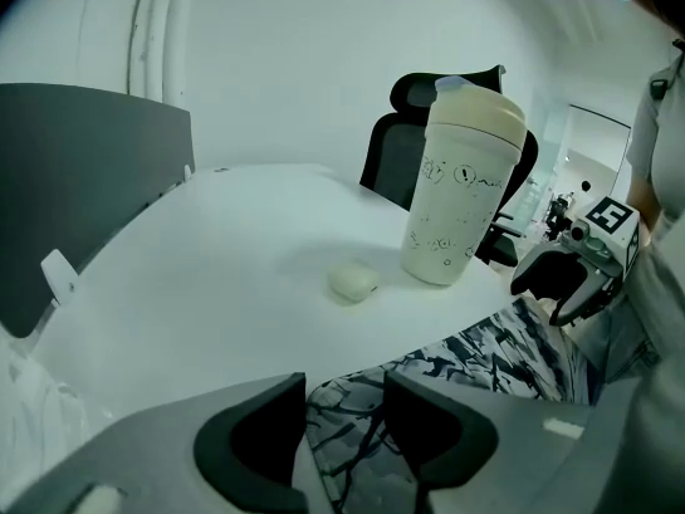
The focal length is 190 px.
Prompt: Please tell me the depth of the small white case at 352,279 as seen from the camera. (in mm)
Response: 165 millimeters.

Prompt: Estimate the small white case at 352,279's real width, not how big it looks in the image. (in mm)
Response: 43 millimeters.

